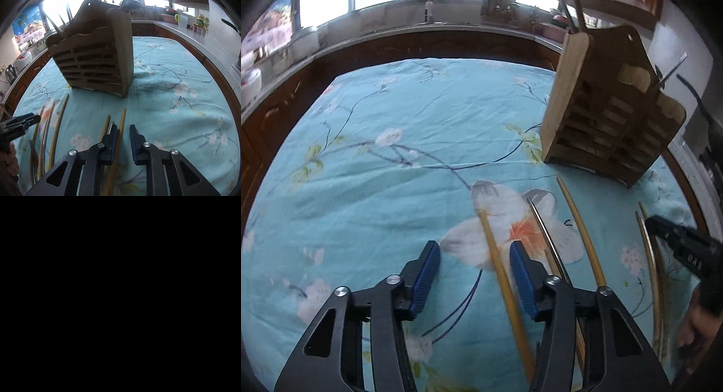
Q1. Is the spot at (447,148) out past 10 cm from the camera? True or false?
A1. True.

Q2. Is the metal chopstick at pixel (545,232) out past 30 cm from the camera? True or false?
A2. False.

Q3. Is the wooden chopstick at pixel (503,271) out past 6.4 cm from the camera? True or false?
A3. True.

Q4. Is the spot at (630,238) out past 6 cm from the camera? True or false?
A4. True.

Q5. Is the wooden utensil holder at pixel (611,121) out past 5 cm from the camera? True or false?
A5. True.

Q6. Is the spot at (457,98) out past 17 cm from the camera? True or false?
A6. True.

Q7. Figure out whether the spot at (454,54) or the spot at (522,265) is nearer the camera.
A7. The spot at (522,265).

